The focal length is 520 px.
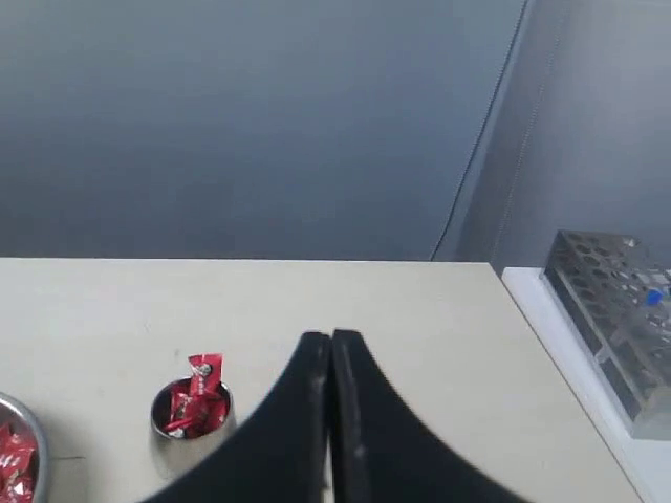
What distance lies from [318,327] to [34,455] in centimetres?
31.4

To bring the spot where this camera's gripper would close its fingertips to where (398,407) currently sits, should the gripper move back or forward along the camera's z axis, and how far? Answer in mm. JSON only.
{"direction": "back", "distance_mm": 36}

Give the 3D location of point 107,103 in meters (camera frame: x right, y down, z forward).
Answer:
(-0.389, -0.218, 0.897)

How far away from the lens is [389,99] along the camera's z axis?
3.247 feet

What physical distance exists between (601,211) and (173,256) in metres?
0.813

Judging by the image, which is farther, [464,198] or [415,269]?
[464,198]

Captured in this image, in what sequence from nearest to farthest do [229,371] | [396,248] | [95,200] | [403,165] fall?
1. [229,371]
2. [95,200]
3. [403,165]
4. [396,248]

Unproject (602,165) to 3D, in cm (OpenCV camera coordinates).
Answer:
(43.7, -10.5, 84.6)

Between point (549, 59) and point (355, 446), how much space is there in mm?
1020

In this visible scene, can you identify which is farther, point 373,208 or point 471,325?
point 373,208

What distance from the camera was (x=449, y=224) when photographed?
1.184 m

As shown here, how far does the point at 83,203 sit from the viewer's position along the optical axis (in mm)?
987

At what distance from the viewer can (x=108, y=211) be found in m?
1.005

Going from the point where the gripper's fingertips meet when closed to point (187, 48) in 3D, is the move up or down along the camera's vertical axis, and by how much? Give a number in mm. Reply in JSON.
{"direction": "up", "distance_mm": 337}

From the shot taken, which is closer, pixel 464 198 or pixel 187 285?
pixel 187 285

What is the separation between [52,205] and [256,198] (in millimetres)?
377

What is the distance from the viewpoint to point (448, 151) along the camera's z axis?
42.54 inches

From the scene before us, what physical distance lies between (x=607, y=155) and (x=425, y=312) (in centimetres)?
42.2

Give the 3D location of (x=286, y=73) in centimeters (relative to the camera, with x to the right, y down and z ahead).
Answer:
(-8.3, -27.9, 92.6)

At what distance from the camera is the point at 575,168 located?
90.6 cm

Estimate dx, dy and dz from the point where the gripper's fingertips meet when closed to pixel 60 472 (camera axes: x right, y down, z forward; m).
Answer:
(-0.236, 0.178, 0.332)

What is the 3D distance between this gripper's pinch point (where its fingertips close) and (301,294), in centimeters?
57.0

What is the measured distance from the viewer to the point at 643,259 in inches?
26.24

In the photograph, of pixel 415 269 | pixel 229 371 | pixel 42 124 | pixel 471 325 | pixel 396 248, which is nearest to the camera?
pixel 229 371

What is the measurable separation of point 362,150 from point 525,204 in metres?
0.343

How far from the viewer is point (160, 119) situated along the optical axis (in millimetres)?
927

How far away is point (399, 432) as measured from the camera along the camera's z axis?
0.076m
